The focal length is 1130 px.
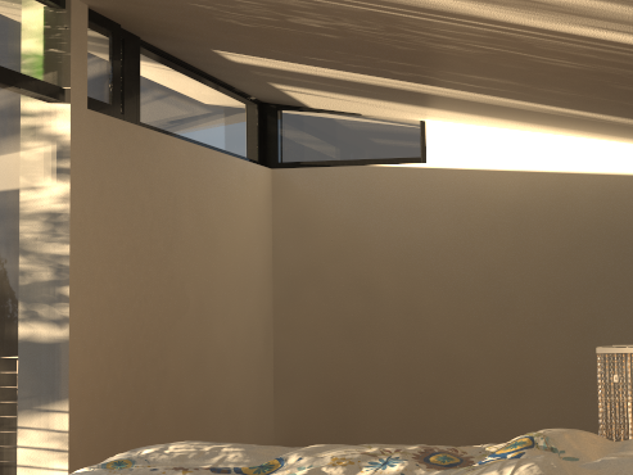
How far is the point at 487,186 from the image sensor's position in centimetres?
779

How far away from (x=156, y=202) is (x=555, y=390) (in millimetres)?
3074

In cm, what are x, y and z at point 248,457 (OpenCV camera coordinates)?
(-21, 69, 365)

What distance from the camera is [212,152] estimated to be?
23.2ft

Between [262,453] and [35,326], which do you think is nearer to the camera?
[262,453]

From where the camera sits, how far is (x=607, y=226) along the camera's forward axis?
755cm

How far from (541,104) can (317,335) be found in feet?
8.33

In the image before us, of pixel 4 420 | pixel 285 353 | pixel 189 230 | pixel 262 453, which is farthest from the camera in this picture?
pixel 285 353

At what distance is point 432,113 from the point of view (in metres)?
7.54

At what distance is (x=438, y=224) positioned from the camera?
7.86 m

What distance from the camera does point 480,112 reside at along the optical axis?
712cm

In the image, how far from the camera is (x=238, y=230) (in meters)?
7.49

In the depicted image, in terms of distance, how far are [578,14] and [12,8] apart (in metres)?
2.38

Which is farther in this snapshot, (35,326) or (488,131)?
(488,131)

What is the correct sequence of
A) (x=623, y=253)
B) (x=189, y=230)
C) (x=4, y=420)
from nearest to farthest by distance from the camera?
(x=4, y=420)
(x=189, y=230)
(x=623, y=253)

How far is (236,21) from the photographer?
5.32m

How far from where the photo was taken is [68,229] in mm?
5313

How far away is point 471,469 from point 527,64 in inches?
119

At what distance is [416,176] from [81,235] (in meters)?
3.09

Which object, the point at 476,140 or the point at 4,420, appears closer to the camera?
the point at 4,420

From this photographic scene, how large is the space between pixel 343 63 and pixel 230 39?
0.62 m

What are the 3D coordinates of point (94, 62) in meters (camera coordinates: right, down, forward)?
(-1.06, -0.85, 5.65)

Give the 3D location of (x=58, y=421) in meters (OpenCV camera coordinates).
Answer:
(-1.12, 0.81, 5.25)
